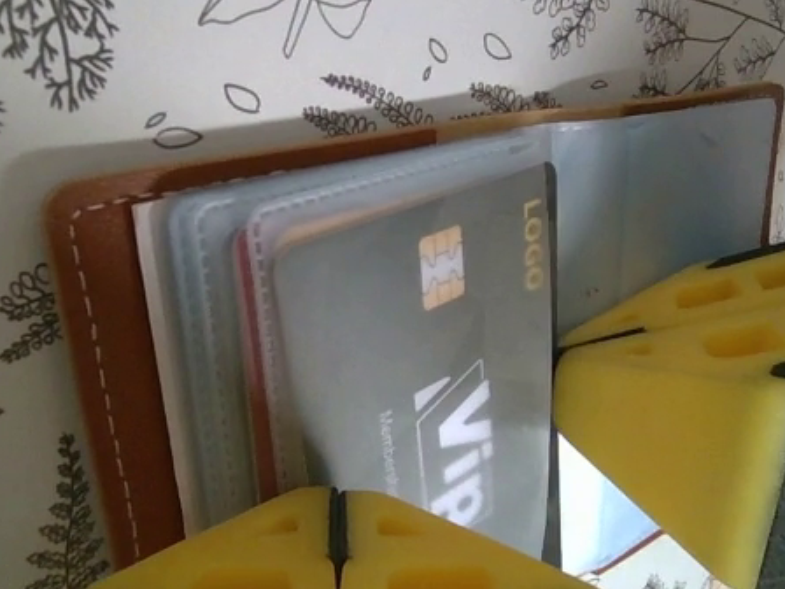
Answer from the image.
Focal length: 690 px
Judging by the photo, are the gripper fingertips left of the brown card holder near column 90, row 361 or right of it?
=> right
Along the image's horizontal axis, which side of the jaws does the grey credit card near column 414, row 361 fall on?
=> right
